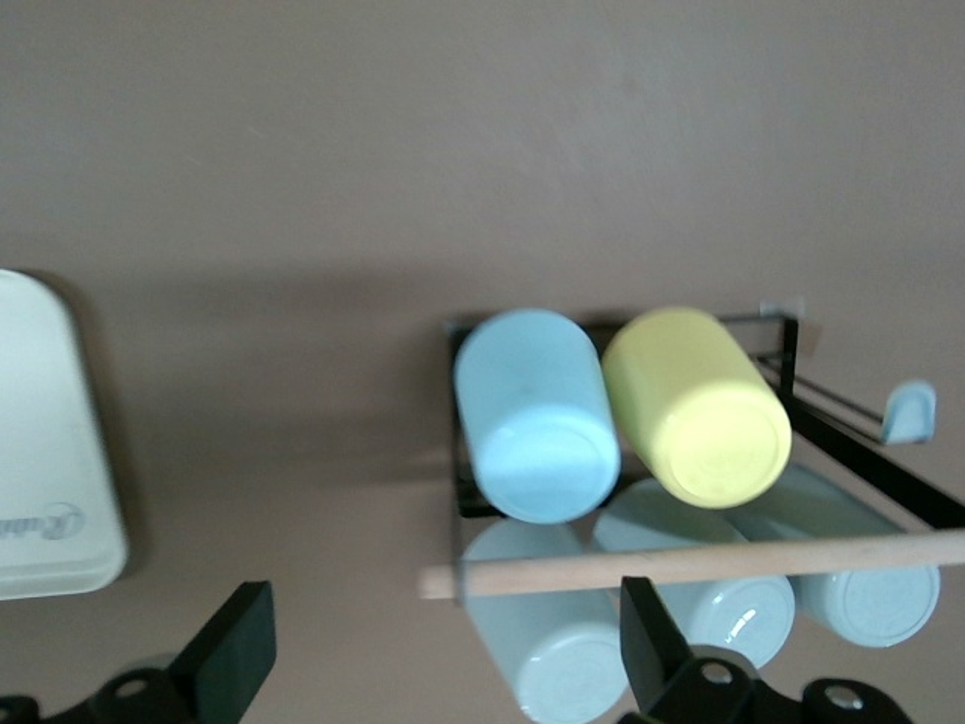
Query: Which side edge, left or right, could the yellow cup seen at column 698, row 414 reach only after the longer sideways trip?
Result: left
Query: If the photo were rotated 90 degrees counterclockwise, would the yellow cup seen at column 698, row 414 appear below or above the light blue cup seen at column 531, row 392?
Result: above
